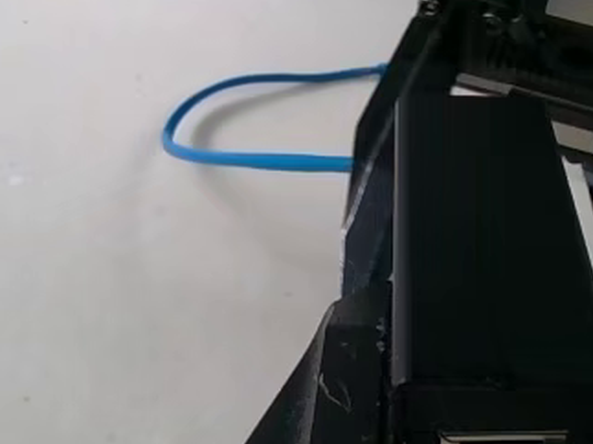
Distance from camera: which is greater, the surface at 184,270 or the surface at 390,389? the surface at 184,270
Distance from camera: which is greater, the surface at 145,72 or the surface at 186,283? the surface at 145,72
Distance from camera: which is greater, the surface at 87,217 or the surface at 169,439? the surface at 87,217
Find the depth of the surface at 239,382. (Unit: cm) 27 centimeters
